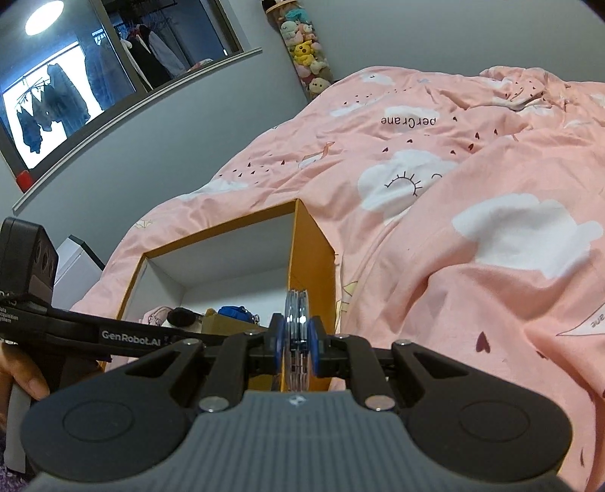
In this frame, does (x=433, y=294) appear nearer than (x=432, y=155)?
Yes

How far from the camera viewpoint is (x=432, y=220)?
0.273 metres

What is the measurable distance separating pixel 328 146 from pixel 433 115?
28.0 cm

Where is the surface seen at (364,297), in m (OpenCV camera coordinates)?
(0.067, 0.044, 0.288)

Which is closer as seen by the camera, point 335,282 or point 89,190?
point 335,282

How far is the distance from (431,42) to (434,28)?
0.113m

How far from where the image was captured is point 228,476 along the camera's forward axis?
0.036 m

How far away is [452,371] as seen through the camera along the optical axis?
0.066m

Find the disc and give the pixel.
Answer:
(297, 322)

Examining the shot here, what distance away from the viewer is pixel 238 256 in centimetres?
42.8

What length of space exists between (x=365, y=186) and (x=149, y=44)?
2.228 m

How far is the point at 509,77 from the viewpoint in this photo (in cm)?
65.3

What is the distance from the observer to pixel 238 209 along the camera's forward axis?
574 millimetres

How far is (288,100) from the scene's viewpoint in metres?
2.040

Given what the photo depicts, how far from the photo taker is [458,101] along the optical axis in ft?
1.895

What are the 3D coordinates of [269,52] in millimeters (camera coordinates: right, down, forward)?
(-229, -1559, 1792)

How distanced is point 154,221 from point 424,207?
54.1 centimetres
